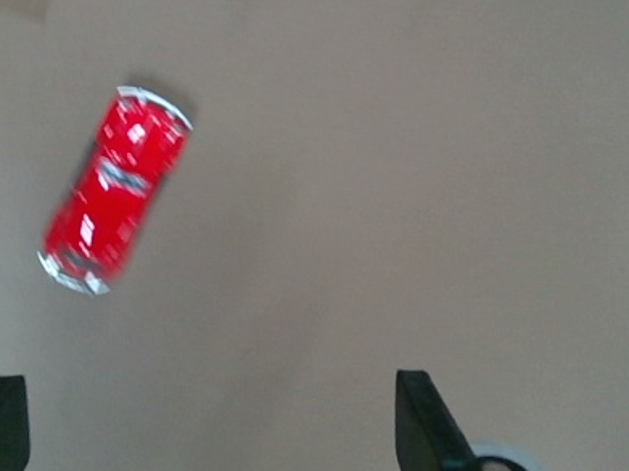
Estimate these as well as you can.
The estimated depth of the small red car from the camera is 13.0 inches.
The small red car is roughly 1.6 inches across.
